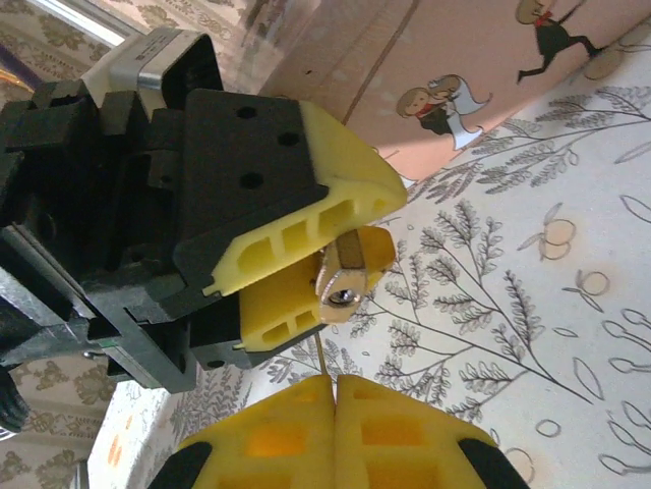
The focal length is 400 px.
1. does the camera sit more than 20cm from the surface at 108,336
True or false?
false
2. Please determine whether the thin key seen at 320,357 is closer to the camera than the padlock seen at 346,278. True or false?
false
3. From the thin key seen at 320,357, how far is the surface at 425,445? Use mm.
140mm
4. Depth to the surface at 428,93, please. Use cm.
14.4cm
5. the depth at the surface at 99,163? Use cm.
9.6cm
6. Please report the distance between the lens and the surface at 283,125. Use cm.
10.7cm
